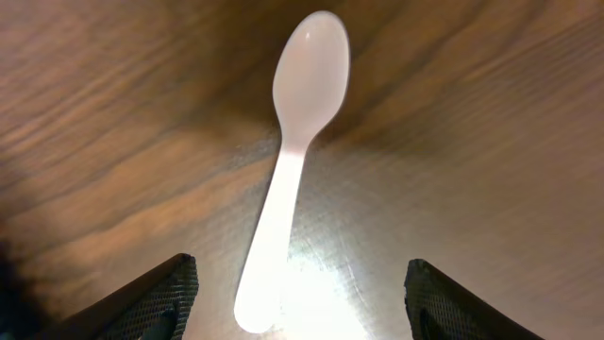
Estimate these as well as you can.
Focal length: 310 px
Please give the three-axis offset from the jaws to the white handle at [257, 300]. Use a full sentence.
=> Using the gripper's own axes, the move from the fingertips to the white handle at [257, 300] is 23 mm to the left, 64 mm down and 50 mm forward.
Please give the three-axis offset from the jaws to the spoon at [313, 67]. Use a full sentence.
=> Using the gripper's own axes, the move from the fingertips to the spoon at [313, 67] is 6 mm to the right, 54 mm up and 80 mm forward.
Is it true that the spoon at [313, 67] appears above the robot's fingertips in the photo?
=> Yes.
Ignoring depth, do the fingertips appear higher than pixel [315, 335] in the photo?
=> Yes.
